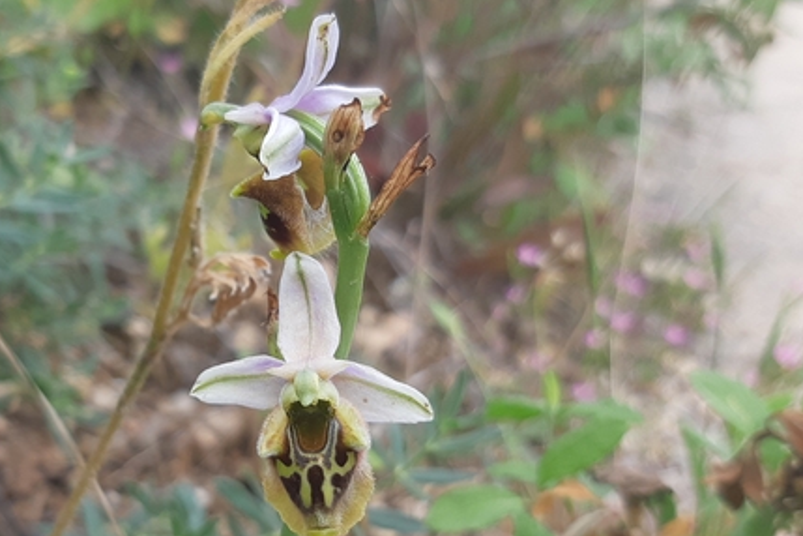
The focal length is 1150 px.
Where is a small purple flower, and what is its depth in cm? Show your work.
Position in the image: (306, 102)
Endpoints: (259, 162), (337, 21)
Size in the image = sqrt((337 - 259)^2 + (162 - 21)^2) = 161 px
Physical size ≈ 1.8 cm
Distance = focal length * physical size / size in the image = 1150 * 1.8 / 161 = 12.9 cm
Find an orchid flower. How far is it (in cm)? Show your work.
Position in the image: (315, 411)
Endpoints: (289, 257), (334, 535)
Size in the image = sqrt((334 - 289)^2 + (535 - 257)^2) = 282 px
Physical size ≈ 3.2 cm
Distance = focal length * physical size / size in the image = 1150 * 3.2 / 282 = 13.0 cm
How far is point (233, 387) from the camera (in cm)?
13.1
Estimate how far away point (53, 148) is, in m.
0.216
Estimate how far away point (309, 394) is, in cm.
12.8
